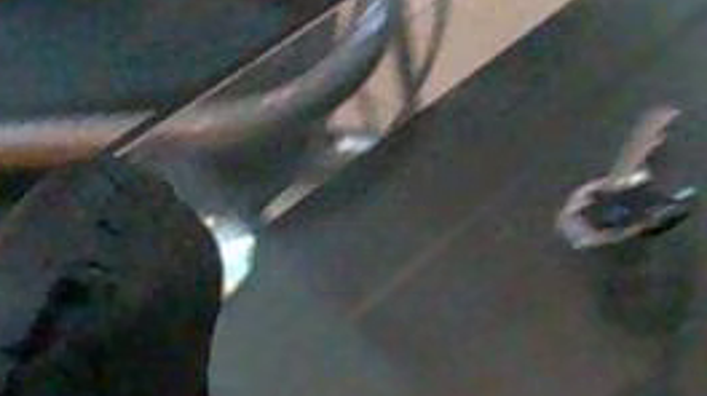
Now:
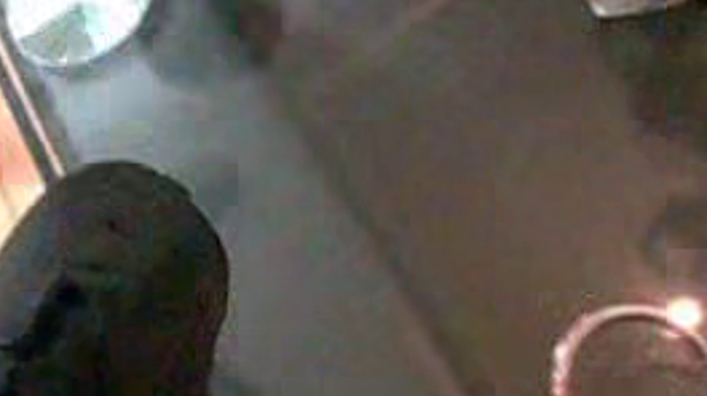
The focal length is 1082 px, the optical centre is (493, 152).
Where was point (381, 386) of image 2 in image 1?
out of view
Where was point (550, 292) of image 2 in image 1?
out of view
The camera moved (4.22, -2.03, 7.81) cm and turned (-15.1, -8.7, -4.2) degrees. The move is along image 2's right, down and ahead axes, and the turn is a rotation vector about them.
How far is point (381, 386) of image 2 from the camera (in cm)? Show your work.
Match in image 1: out of view, so can't triangulate
Estimated depth: about 15.1 cm
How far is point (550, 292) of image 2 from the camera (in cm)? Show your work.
Match in image 1: out of view, so can't triangulate
Estimated depth: about 14.9 cm
